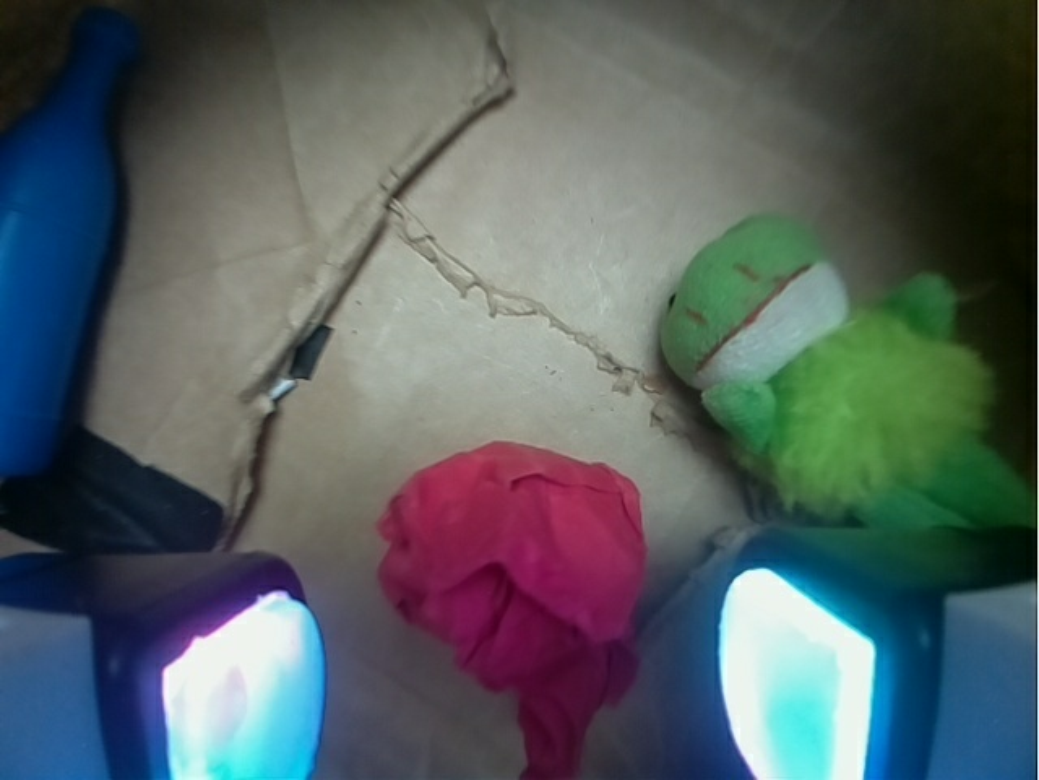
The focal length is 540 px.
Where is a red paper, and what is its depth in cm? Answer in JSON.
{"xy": [513, 559], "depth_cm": 7.7}
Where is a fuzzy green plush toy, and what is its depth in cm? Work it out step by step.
Position in the image: (856, 410)
Edges: (666, 317), (979, 434)
Apparent span = sqrt((979 - 666)**2 + (434 - 317)**2) = 334 px
Physical span ~ 5.8 cm
Distance = focal length * physical span / apparent span = 540 * 5.8 / 334 = 9.4 cm
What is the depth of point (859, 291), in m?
0.117
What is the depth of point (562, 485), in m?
0.090
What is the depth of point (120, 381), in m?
0.124
